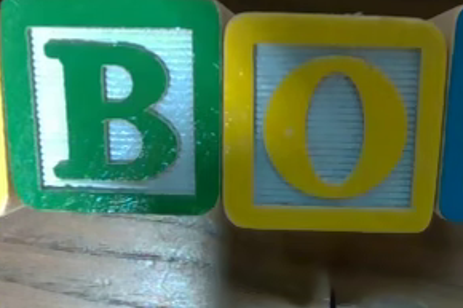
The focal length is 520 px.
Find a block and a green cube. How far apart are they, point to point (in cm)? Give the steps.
Block: at (334, 75), depth ≈ 6.9 cm
Green cube: at (110, 53), depth ≈ 6.9 cm
Difference in the image plane ≈ 3.0 cm
Depth difference = 6.9 - 6.9 = 0.0 cm
Straight-line distance = √(difference in the image plane² + depth difference²) = √(3.0² + 0.0²) = 3.0 cm
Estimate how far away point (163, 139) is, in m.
0.071
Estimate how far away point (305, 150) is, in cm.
7.0
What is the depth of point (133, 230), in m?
0.105
